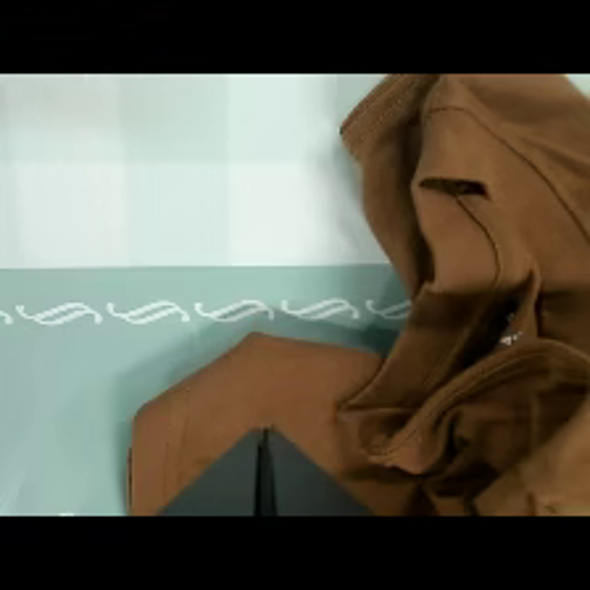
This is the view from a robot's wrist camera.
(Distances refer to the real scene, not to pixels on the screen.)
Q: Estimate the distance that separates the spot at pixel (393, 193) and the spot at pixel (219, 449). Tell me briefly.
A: I'd say 12.8 centimetres.
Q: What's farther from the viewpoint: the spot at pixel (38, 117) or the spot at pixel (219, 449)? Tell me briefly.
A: Looks like the spot at pixel (219, 449).
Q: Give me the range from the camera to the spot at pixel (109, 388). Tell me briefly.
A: The spot at pixel (109, 388) sits about 26.4 centimetres away.
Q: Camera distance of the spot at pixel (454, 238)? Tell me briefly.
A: Somewhere near 22.9 centimetres.
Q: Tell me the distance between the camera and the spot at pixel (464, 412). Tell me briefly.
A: Around 23.9 centimetres.
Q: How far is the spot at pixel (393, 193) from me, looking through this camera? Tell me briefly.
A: Around 23.5 centimetres.
